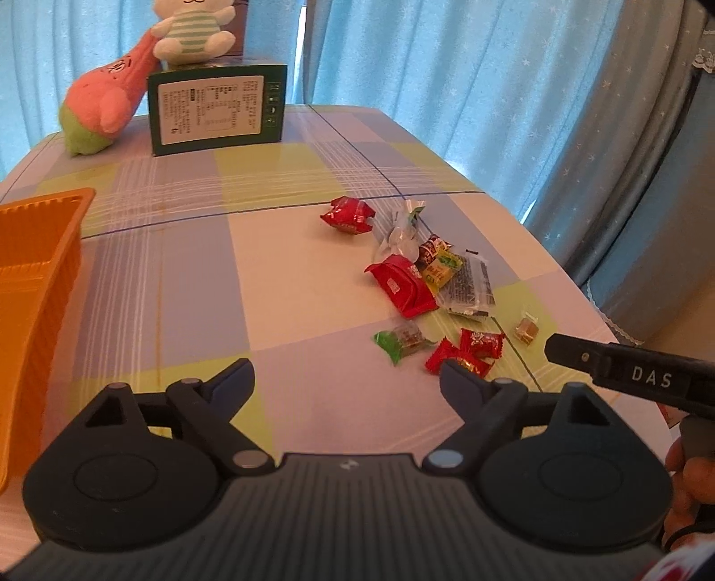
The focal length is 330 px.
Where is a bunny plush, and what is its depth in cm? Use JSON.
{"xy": [190, 33], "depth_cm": 32.5}
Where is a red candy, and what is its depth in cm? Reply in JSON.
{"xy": [348, 214], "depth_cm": 32.7}
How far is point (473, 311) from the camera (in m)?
0.28
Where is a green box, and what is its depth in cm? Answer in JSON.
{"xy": [227, 101], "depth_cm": 40.4}
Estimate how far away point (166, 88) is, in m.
0.35
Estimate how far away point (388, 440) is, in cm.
20.4
